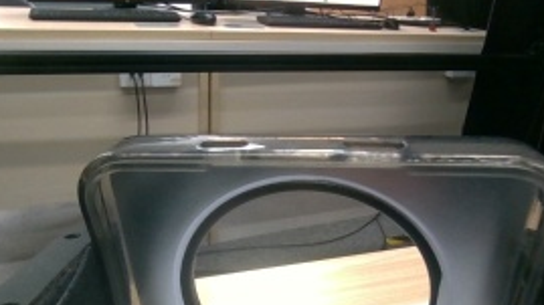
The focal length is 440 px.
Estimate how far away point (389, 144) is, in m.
0.069
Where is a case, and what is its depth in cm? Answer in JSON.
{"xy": [476, 196], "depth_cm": 6.8}
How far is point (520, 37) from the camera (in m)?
1.193
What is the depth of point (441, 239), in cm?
7.2
